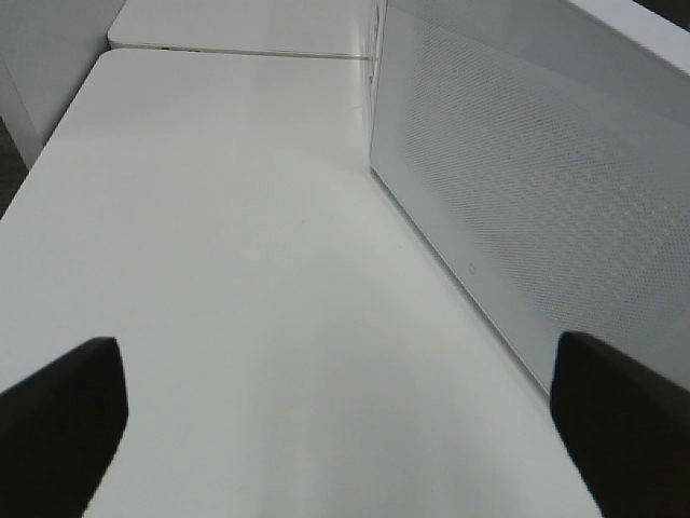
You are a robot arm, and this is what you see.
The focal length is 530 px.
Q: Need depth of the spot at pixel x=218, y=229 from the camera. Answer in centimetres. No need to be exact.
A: Approximately 46 centimetres.
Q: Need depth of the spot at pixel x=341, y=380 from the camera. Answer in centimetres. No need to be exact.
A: Approximately 37 centimetres.
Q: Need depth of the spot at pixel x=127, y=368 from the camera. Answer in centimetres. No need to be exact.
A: Approximately 37 centimetres.
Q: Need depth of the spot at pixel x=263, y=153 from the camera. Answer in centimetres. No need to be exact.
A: Approximately 53 centimetres.
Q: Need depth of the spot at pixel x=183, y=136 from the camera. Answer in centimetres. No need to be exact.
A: Approximately 55 centimetres.
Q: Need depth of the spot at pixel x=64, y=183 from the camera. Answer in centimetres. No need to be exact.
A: Approximately 49 centimetres.
